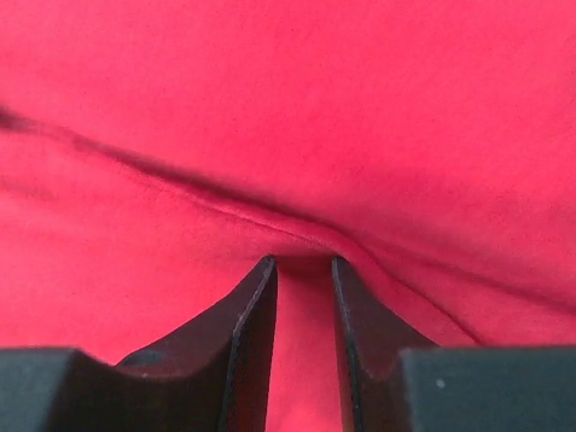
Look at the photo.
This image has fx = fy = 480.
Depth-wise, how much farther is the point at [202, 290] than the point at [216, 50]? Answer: Around 2.7 centimeters
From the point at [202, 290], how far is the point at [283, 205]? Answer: Around 4.5 centimeters
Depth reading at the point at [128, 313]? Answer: Around 17.9 centimeters
